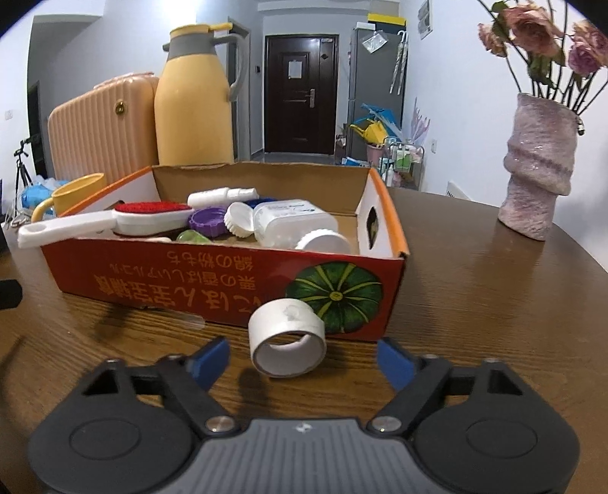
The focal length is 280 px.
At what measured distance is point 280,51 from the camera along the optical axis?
338.2cm

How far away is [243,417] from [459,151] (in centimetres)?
142.1

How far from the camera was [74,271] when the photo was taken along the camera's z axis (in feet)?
0.633

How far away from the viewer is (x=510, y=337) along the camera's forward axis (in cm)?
18.9

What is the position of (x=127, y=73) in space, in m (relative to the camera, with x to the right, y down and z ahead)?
(-1.850, -2.108, 1.947)

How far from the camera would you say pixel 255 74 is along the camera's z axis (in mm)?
3429

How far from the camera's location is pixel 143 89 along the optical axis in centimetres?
34.9

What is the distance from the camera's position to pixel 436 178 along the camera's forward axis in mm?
1466

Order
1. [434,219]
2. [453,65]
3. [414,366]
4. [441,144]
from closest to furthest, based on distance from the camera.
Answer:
[414,366] < [434,219] < [453,65] < [441,144]

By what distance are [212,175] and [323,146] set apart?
427.6cm

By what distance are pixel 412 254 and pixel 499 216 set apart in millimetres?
273

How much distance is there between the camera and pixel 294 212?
23.8 centimetres

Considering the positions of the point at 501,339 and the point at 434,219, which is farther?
the point at 434,219

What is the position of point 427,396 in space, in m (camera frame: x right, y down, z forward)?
(0.033, 0.033, 0.067)

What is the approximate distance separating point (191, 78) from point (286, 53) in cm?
435.2

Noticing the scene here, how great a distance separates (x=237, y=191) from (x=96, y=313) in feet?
0.742

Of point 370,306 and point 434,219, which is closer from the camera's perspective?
point 370,306

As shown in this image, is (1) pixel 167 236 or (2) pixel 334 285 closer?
(2) pixel 334 285

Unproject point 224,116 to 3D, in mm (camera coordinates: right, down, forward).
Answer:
(-134, -264, 407)

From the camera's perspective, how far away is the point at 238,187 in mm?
368

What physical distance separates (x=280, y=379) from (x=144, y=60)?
3.221m

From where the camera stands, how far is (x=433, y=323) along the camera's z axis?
207 millimetres

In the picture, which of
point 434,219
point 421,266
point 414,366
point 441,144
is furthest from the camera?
point 441,144
